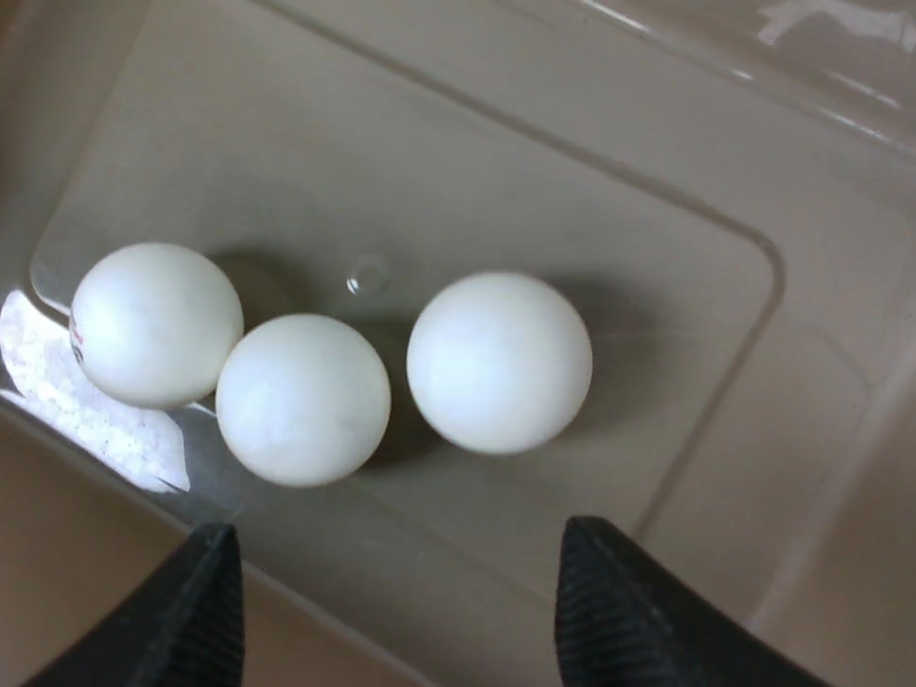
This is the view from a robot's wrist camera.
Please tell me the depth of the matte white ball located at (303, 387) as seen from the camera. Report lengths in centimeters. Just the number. 18.2
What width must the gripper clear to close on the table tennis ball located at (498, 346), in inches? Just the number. 1.5
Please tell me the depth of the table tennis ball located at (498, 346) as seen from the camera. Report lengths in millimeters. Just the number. 171
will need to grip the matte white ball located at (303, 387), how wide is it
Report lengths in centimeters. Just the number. 3.8
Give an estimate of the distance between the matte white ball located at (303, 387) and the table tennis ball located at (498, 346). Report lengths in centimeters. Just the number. 4.2
